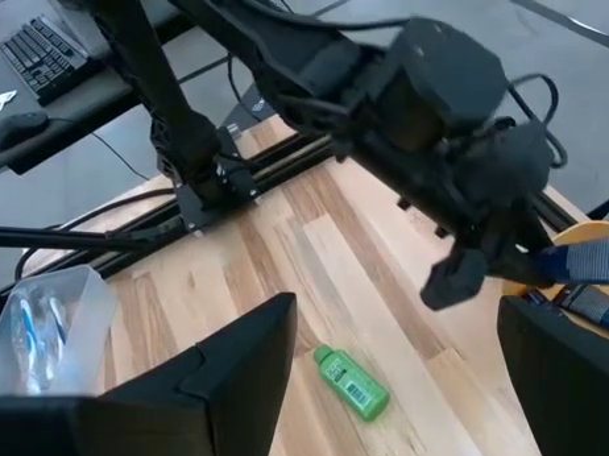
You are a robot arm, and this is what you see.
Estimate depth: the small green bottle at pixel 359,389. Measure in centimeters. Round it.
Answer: 45 cm
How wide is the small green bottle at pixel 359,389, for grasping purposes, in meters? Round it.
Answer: 0.04 m
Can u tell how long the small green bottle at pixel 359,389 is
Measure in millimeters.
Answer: 103 mm
